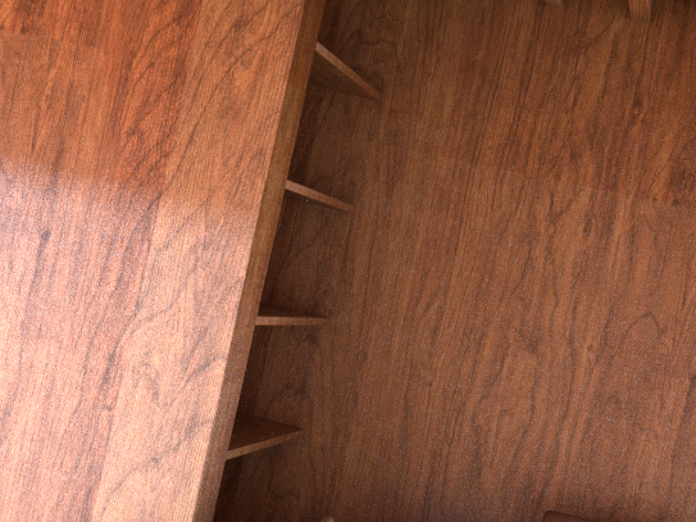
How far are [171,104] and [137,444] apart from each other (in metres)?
0.89

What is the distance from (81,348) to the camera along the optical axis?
3.09m

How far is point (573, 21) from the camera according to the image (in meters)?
3.62

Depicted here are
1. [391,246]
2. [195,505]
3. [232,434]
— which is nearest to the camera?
[195,505]

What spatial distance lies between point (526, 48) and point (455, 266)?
73 cm

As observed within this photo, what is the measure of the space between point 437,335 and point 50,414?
124cm

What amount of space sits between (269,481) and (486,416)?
0.77m

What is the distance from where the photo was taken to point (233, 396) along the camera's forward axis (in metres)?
3.07

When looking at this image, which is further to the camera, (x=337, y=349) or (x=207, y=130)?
(x=337, y=349)

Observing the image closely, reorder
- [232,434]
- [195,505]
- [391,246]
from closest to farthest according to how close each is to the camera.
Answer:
[195,505] < [232,434] < [391,246]

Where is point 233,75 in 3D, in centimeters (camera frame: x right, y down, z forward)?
(-29, -48, 301)

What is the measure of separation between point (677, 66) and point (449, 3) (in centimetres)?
76

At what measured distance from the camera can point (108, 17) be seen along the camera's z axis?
10.2 feet

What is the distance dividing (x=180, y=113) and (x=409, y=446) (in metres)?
1.34

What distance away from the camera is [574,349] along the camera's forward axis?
11.7 ft

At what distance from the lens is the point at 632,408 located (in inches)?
138

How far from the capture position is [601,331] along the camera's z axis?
3538 millimetres

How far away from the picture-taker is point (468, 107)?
370 centimetres

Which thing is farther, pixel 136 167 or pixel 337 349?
pixel 337 349

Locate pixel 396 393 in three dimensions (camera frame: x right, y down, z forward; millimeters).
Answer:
(159, 433, 3707)

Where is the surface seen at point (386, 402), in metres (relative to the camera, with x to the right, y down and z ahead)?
(0.13, 0.46, 3.72)

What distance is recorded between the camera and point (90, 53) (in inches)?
123

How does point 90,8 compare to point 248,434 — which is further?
point 248,434
